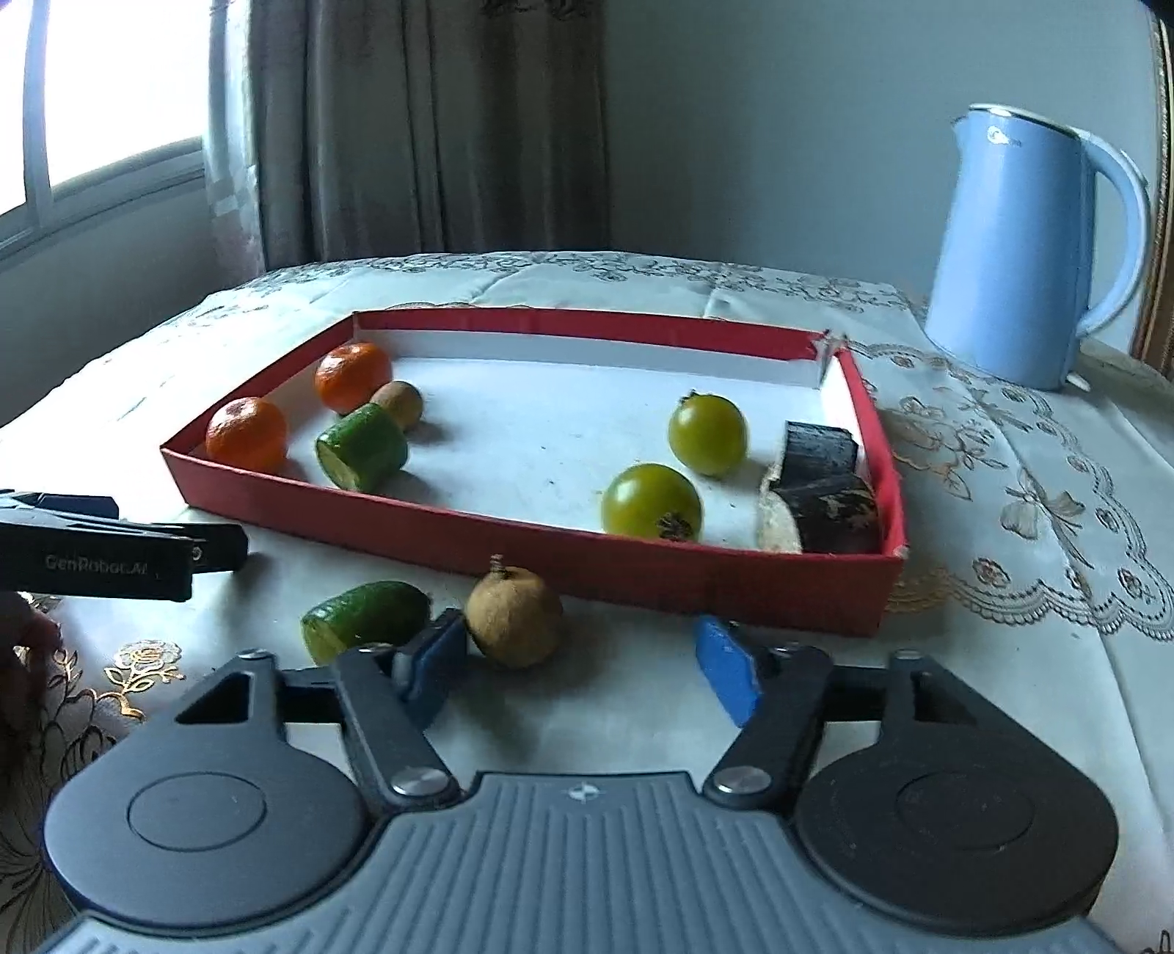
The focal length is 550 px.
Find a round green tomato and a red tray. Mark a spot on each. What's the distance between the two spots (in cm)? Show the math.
Round green tomato: pixel (650, 501), depth ≈ 17.5 cm
Red tray: pixel (813, 591), depth ≈ 15.2 cm
Gap in the image plane ≈ 5.4 cm
Depth gap = 17.5 − 15.2 = 2.3 cm
Total distance = √(gap in the image plane² + depth gap²) = √(5.4² + 2.3²) = 5.9 cm
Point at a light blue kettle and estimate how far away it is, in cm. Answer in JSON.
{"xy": [1009, 303], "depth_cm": 32.1}
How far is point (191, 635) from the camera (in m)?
0.160
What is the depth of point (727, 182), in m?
1.041
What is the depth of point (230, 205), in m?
0.710
